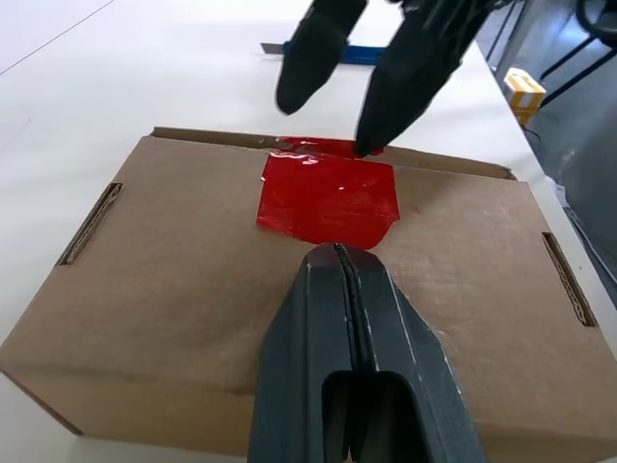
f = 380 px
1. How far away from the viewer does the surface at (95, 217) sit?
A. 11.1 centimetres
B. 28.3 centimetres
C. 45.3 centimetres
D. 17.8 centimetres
A
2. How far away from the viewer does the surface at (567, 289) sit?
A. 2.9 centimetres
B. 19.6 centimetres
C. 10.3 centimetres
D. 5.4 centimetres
C
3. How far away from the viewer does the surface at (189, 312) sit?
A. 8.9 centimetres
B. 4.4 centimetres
A
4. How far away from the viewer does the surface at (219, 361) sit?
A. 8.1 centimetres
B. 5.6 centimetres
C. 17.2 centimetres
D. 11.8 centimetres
A
